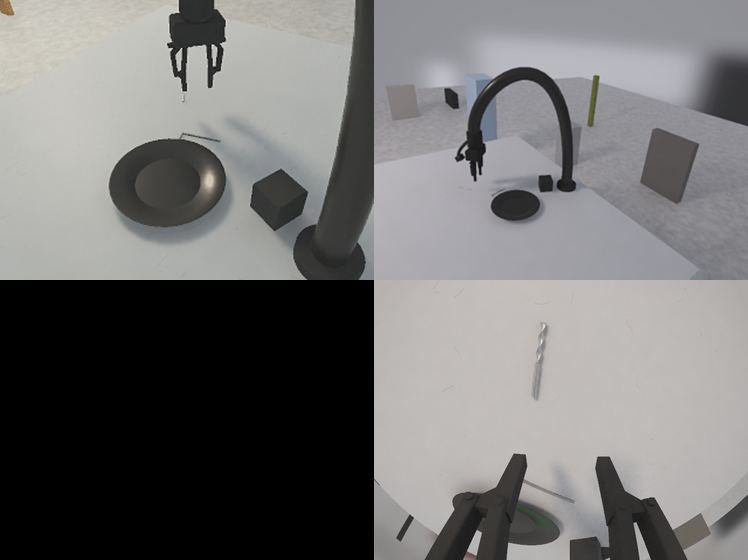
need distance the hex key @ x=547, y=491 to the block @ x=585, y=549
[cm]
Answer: 18.3
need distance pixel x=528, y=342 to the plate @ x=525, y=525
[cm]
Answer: 27.7
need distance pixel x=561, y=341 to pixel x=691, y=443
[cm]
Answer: 18.5
